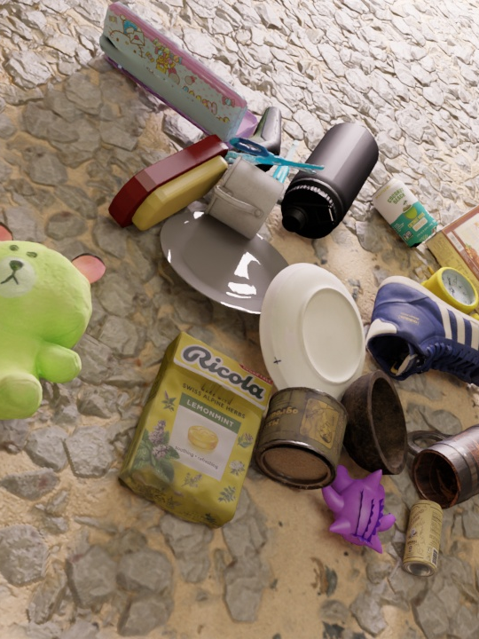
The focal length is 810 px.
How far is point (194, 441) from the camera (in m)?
0.81
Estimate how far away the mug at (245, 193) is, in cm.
98.7
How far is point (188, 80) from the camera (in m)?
0.98
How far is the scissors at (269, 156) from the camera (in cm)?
100.3
